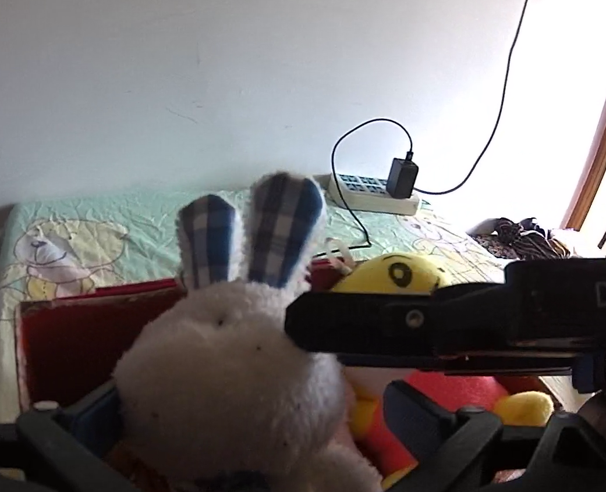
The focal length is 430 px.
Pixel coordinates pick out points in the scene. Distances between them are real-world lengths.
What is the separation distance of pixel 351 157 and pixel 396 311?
74.4 cm

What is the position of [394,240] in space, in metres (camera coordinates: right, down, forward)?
(0.150, -0.010, 0.701)

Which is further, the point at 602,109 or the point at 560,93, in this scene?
the point at 602,109

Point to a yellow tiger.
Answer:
(404,274)

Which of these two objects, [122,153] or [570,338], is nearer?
[570,338]

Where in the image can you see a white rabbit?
(229, 393)

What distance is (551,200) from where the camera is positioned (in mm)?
1302

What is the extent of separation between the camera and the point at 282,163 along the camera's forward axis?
29.91 inches

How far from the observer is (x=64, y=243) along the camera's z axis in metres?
0.483

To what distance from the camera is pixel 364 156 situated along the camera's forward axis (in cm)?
83.9

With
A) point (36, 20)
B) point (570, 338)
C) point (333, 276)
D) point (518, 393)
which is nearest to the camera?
point (570, 338)

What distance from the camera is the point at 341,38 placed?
684 millimetres

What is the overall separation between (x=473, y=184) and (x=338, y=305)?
1.050 m

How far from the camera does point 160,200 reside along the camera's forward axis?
648 millimetres

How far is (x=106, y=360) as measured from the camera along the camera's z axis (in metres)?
0.248

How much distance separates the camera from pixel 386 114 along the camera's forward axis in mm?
811

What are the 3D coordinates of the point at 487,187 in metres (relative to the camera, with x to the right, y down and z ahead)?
(0.498, -0.163, 1.090)

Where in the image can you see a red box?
(78, 335)

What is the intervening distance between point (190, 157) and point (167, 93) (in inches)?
4.55

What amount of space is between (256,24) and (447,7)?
0.407 meters
